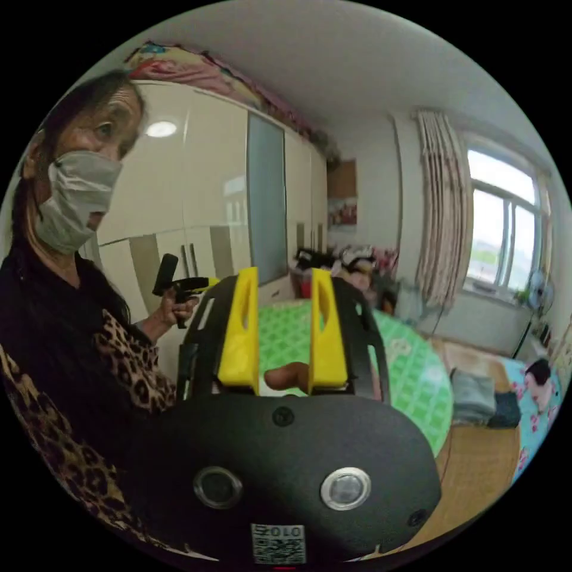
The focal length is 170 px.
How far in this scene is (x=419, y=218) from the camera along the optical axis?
5.073 ft

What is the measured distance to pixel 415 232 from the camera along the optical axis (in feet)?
5.386

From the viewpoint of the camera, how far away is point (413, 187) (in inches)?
56.97

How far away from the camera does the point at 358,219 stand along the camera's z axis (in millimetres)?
2128

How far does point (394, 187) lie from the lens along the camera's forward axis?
64.41 inches

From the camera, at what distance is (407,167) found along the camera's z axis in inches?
54.44

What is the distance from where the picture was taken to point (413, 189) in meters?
1.459

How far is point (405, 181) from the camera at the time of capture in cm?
148.4
